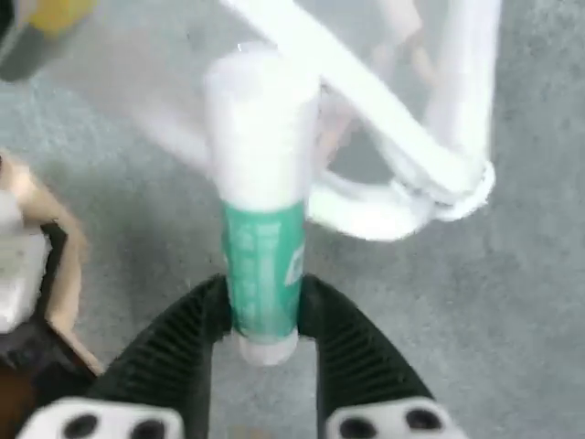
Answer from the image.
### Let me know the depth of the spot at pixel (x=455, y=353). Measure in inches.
It's roughly 10.8 in from the lens.

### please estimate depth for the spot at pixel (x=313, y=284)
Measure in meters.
I'd say 0.122 m.

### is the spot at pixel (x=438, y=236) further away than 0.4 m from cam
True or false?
false

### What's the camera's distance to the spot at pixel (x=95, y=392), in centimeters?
The depth is 8.0 cm.

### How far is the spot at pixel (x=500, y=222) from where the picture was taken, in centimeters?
It's 24.5 cm away.

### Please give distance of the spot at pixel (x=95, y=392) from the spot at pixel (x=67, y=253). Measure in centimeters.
About 19.4 cm, straight-line.

